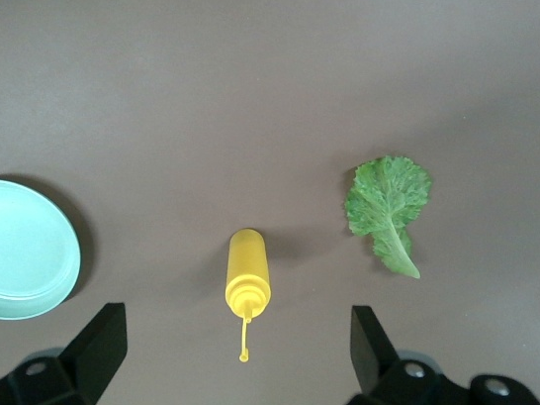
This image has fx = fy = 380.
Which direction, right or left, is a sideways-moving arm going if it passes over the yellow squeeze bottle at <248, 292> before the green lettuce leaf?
right

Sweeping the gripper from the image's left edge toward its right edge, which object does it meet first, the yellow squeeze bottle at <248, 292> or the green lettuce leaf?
the yellow squeeze bottle

